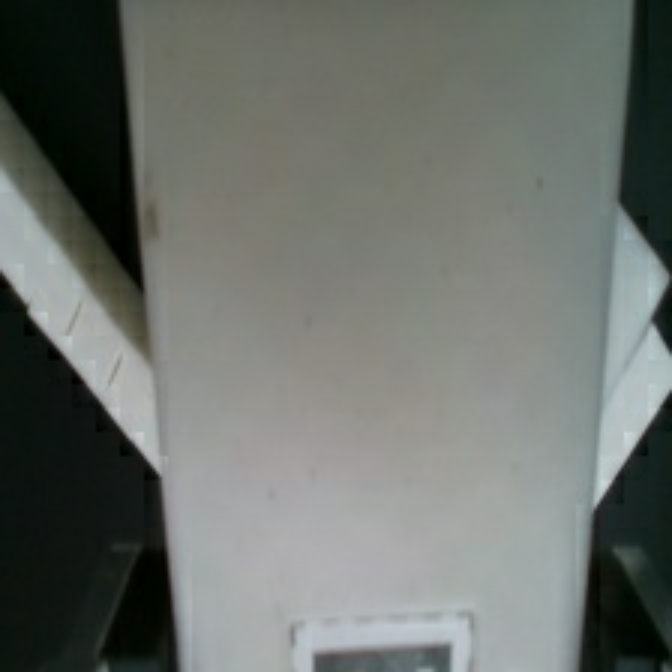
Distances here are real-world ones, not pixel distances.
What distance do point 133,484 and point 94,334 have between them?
0.186 ft

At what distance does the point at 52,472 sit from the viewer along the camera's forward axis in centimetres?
23.6

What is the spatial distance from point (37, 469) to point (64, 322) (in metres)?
0.064

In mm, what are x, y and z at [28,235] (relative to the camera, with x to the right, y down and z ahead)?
(-127, -22, 193)

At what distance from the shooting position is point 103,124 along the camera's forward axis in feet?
0.688

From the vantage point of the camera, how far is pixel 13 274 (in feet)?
0.639

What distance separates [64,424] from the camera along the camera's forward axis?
23.2 cm

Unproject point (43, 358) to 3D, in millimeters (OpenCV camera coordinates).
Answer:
(-141, 7, 226)

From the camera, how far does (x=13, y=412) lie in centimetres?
23.0

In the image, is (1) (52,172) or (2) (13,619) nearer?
(1) (52,172)

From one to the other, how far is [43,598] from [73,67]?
0.507 ft

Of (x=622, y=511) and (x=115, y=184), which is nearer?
(x=115, y=184)

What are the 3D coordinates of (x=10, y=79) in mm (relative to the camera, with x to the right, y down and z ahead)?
(-143, -61, 204)

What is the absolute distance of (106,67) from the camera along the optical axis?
0.206 m

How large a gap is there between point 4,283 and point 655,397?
0.969 feet

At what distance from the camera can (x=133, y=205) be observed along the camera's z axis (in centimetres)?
21.7

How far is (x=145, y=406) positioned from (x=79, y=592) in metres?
0.089

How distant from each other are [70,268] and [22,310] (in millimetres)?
44

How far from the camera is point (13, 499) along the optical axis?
0.238 meters

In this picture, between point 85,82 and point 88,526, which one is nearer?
point 85,82

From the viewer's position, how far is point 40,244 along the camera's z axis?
194 mm
